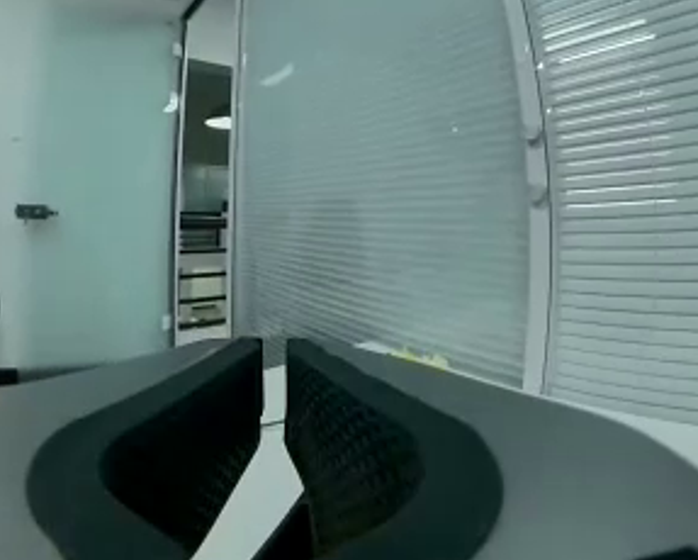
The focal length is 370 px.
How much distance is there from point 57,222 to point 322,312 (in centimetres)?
167.2

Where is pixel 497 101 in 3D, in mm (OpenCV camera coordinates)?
(276, -298, 594)

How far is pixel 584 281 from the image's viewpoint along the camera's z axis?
0.557 m

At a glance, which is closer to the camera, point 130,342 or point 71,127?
point 71,127

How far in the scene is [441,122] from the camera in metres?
0.684

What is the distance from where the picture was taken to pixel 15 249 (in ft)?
4.985

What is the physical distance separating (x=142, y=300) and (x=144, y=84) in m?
1.361

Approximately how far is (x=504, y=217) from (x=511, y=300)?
14.2 centimetres

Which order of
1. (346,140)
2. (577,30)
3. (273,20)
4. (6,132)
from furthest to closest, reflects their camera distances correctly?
(6,132), (273,20), (346,140), (577,30)

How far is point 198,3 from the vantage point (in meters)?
1.603

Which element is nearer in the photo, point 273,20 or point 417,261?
point 417,261

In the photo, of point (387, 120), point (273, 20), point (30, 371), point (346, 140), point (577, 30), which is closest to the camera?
point (577, 30)

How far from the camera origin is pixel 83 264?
1.795 meters

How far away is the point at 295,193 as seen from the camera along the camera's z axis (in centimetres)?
107.1

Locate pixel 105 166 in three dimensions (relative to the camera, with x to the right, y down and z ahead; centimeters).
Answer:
(-139.3, -58.6, 174.3)

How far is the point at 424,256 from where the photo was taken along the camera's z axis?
77.5 cm

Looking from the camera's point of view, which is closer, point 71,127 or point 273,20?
point 273,20

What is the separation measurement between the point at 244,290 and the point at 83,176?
4.158 feet

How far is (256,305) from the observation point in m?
1.316

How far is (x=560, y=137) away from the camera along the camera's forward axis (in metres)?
0.537

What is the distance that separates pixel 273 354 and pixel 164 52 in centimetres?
193.2

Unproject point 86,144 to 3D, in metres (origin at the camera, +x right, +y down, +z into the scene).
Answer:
(-1.479, -0.690, 1.634)

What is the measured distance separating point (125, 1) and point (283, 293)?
6.803 ft
